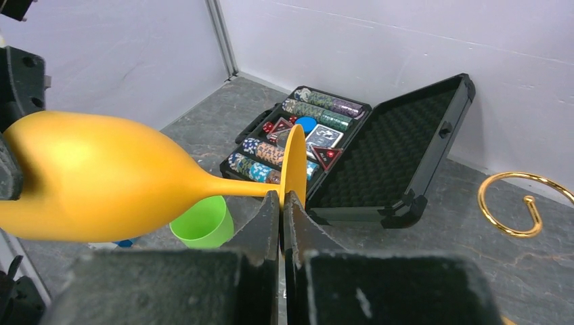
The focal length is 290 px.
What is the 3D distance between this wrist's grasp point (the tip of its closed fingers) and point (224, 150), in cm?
60.3

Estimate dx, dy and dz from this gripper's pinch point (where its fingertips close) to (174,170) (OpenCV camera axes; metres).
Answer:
(-0.060, -0.013, 0.013)

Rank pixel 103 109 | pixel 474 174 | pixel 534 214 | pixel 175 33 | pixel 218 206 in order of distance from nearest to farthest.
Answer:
pixel 218 206, pixel 534 214, pixel 474 174, pixel 103 109, pixel 175 33

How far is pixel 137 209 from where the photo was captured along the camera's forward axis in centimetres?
15.5

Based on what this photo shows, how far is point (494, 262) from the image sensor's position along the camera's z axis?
1.571ft

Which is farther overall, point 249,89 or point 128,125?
point 249,89

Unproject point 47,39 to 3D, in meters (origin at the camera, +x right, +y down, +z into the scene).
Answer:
(-0.498, -0.258, 0.605)

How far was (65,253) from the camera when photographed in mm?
593

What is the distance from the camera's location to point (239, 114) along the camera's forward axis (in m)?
0.819

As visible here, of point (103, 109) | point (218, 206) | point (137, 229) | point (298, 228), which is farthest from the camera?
point (103, 109)

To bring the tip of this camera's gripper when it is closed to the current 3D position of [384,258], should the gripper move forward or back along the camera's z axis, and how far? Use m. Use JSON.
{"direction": "back", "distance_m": 0.115}

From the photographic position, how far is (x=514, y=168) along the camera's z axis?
57.7cm

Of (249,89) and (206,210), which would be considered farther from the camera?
(249,89)

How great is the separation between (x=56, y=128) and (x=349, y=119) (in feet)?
1.857

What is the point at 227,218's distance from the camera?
42.0cm

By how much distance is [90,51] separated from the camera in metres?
0.672

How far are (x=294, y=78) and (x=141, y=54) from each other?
414mm

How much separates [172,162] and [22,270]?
0.651 metres

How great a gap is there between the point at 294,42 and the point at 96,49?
0.473 metres

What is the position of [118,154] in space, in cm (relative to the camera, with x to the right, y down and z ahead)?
(-8.8, -0.5, 15.4)

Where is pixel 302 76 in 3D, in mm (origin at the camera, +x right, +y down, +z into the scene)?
(46, -242, 809)

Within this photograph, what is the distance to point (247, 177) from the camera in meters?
0.590

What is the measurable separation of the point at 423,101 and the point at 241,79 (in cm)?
56.8

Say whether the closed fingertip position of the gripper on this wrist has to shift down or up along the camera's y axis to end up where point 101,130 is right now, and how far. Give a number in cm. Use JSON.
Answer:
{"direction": "up", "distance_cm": 3.5}

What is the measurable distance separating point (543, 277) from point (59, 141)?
63.5 cm

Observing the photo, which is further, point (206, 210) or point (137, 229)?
point (206, 210)

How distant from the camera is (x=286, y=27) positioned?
0.736 metres
